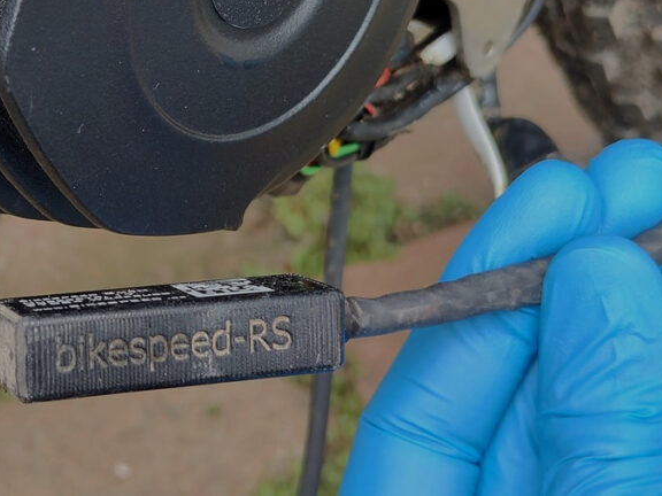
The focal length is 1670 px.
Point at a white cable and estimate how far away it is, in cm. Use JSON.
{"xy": [482, 139], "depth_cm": 40.0}
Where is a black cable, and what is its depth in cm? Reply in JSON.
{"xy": [525, 273], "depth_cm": 31.0}
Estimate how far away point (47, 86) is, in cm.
25.5
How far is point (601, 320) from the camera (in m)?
0.31
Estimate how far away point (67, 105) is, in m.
0.26
